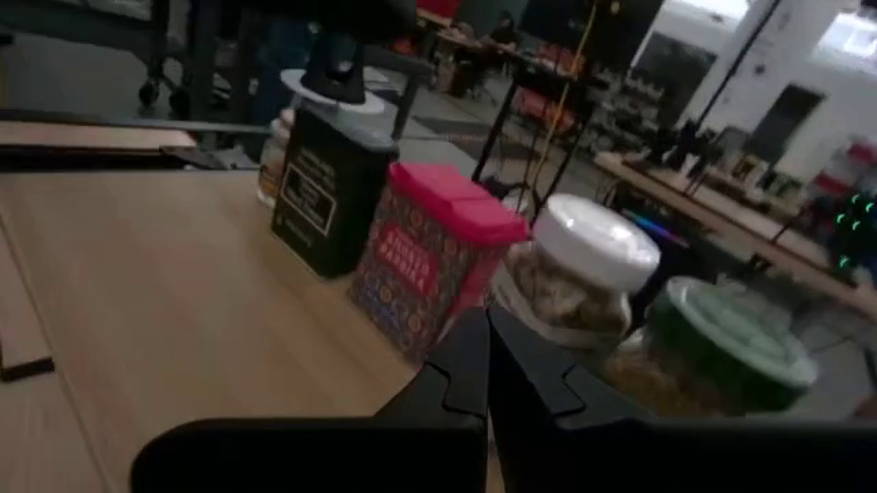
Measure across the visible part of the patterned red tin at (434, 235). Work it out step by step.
Physical size ~ 9.0 cm
Opposite edges: (373, 321), (473, 182)
Size in the image = sqrt((473 - 373)**2 + (321 - 182)**2) = 171 px
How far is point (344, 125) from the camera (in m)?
0.234
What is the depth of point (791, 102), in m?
4.244
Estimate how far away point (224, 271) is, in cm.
22.8
